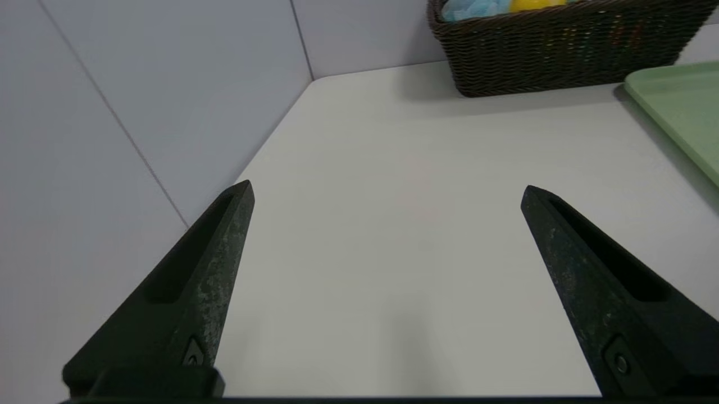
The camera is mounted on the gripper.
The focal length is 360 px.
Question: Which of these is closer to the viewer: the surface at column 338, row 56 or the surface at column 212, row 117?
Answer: The surface at column 212, row 117

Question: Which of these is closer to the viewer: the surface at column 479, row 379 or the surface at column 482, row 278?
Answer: The surface at column 479, row 379

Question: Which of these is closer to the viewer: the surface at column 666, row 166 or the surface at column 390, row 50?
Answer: The surface at column 666, row 166

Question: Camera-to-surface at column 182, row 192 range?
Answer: About 34.1 cm

